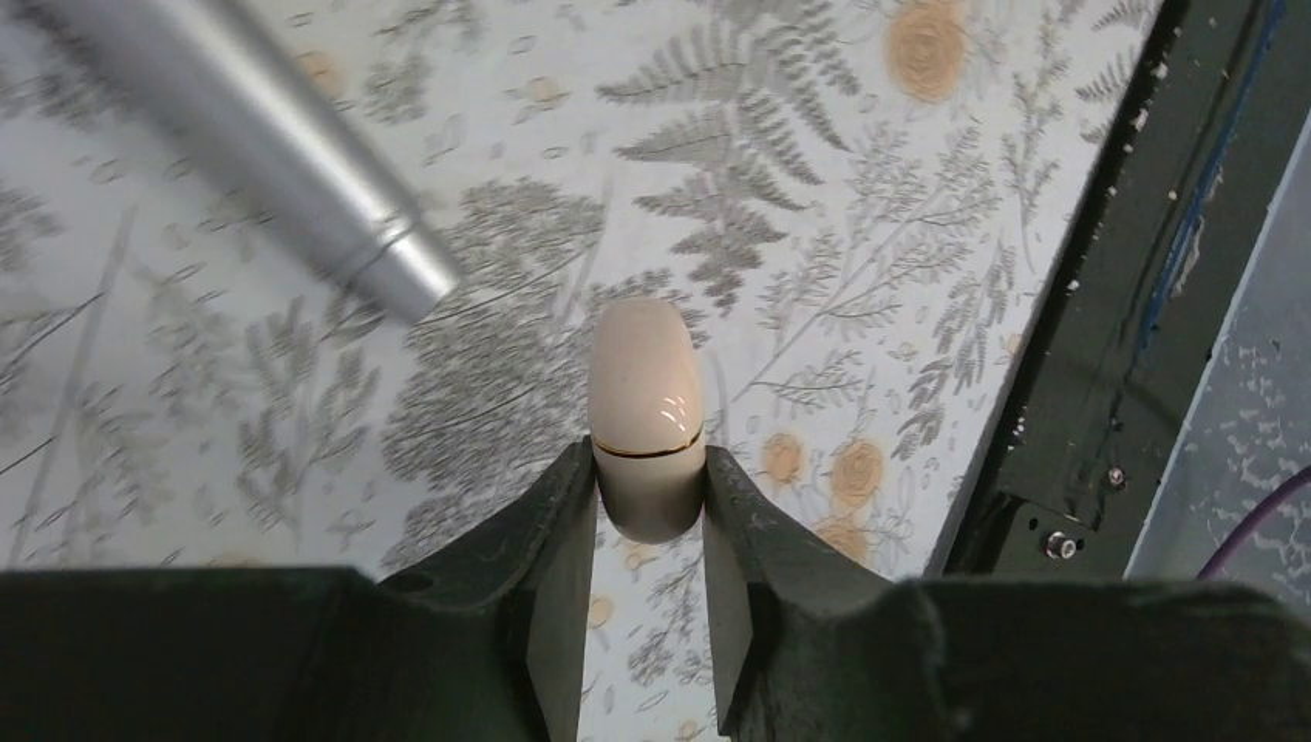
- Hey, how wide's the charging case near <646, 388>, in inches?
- about 0.8 inches
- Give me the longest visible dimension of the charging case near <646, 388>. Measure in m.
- about 0.051 meters
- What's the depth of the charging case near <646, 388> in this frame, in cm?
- about 12.3 centimeters
